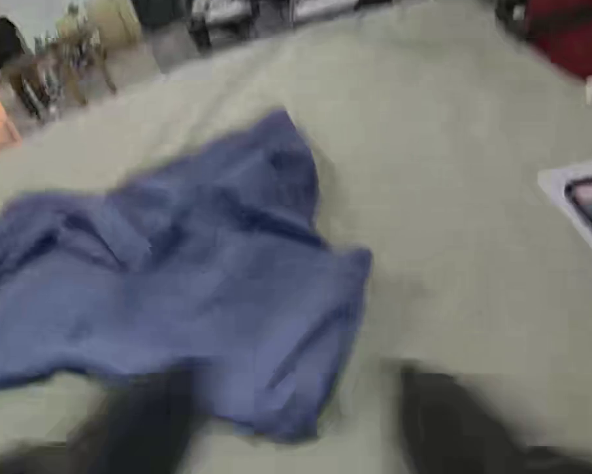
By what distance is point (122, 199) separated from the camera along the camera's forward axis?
37.1 cm

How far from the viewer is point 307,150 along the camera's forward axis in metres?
0.350

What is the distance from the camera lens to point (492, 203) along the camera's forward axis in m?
0.271

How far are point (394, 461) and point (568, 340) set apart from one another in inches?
4.69

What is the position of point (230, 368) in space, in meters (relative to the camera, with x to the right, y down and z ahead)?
(-0.037, 0.076, 0.204)

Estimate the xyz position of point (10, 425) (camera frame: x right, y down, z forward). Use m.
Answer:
(-0.230, 0.159, 0.218)

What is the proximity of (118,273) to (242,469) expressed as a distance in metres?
0.207

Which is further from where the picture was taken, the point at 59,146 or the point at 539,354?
the point at 59,146

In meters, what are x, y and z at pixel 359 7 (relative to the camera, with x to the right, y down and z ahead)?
(0.411, -1.469, 2.060)

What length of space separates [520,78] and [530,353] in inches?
15.46

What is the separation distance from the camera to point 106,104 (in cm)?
95.1

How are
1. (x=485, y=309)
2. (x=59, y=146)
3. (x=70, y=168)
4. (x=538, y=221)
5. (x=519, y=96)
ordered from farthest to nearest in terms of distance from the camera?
1. (x=59, y=146)
2. (x=70, y=168)
3. (x=519, y=96)
4. (x=538, y=221)
5. (x=485, y=309)

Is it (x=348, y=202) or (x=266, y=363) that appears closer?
(x=266, y=363)

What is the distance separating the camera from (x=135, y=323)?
0.832 ft

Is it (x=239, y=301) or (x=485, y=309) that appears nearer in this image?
(x=485, y=309)

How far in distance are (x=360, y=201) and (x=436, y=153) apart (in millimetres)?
97

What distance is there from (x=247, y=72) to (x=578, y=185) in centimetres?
66.5

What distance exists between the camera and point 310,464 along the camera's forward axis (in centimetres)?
17.0

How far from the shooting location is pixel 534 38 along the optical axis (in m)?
0.437

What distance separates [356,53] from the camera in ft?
2.063

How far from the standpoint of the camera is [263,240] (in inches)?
11.04

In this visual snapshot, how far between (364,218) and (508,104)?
244 mm

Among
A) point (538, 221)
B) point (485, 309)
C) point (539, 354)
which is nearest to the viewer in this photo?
point (539, 354)
